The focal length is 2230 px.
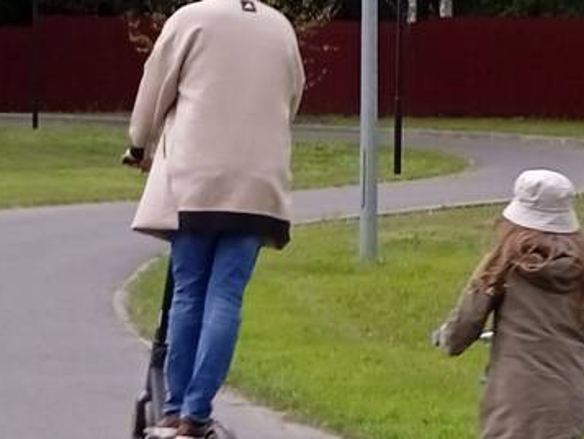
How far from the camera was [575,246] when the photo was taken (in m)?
6.50

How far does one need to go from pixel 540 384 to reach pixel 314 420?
425 centimetres

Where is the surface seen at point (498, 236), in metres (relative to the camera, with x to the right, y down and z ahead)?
(0.62, 0.05, 6.71)

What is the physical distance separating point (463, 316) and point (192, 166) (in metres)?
2.35

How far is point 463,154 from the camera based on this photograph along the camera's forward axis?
125 feet

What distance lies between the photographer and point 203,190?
28.2 feet

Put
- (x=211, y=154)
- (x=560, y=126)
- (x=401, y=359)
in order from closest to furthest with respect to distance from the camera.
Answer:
1. (x=211, y=154)
2. (x=401, y=359)
3. (x=560, y=126)

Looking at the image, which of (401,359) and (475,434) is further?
(401,359)

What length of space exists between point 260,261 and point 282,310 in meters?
3.20

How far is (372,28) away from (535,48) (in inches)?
1279

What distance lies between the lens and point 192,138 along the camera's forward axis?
8.64 meters

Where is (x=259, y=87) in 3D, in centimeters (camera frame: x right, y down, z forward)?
(-13, -51, 872)

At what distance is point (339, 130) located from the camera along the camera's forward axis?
46047 millimetres

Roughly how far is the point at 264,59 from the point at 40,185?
832 inches

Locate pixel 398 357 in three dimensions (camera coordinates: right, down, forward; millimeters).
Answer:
(609, 794, 12793)

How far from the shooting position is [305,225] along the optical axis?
23219 millimetres

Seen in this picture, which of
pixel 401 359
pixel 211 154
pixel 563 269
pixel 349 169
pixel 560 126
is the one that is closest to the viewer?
pixel 563 269

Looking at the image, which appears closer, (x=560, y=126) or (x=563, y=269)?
(x=563, y=269)

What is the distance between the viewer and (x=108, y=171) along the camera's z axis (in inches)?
1323

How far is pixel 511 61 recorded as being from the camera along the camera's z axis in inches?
1997

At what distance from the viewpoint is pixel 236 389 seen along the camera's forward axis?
11602mm

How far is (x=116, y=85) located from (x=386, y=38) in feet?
23.6

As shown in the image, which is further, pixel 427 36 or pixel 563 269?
pixel 427 36
